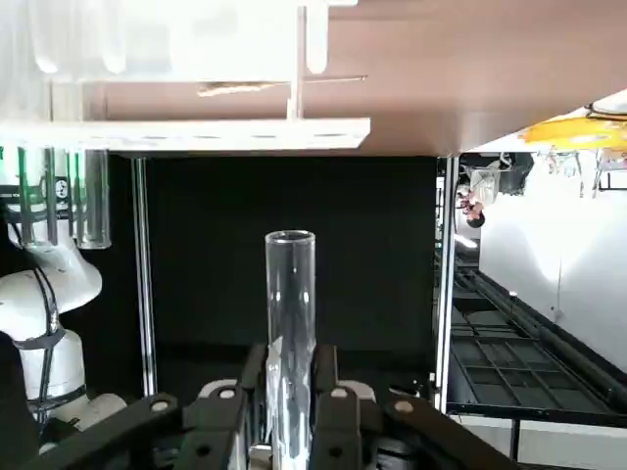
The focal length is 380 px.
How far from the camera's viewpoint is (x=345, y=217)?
4.583 ft

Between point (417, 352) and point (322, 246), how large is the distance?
1.740 ft

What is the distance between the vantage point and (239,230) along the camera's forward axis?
1.439 metres

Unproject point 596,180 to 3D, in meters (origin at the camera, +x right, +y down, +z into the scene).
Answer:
(0.703, -0.150, 0.942)

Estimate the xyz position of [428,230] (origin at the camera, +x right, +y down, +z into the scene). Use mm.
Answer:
(407, -35, 1364)

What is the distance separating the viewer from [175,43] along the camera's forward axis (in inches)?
7.79

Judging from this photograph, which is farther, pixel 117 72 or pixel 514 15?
pixel 514 15

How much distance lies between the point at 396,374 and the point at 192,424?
1.455m

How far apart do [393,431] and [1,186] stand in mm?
927

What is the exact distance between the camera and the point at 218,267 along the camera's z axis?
4.793 feet

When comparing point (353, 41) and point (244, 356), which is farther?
point (244, 356)

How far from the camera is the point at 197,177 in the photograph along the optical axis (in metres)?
1.438

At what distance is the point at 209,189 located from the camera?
143.7 cm

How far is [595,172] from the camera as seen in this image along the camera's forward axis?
3.053 ft

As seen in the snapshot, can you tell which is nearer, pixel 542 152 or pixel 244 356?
pixel 542 152

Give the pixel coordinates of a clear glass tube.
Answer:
(290,334)

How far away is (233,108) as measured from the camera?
566 millimetres

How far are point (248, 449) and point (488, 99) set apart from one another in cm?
53.1
